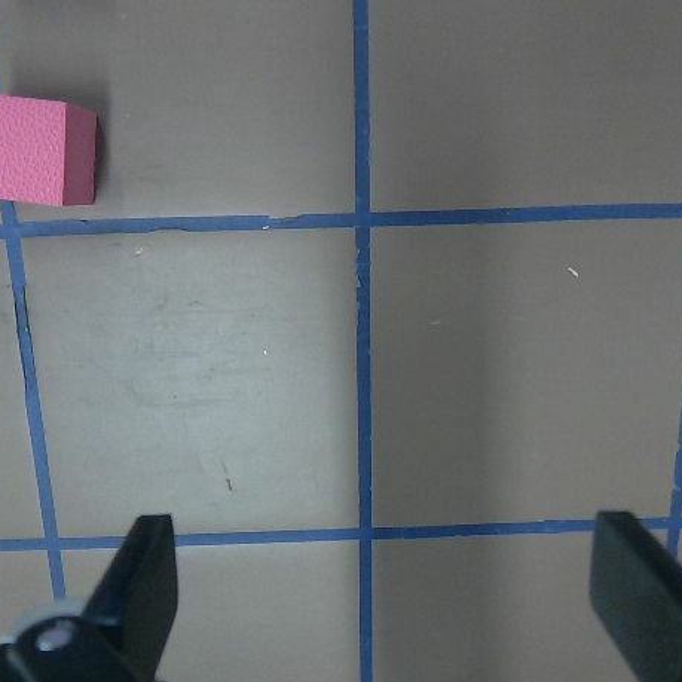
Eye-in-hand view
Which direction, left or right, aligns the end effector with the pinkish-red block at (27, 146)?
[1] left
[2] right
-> 1
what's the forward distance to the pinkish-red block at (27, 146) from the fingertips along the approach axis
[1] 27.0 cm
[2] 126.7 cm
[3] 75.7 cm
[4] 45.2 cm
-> 1
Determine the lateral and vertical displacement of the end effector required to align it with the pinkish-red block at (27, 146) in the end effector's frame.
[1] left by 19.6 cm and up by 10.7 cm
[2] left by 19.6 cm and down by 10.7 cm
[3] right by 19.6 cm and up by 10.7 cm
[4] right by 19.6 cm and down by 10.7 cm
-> 1
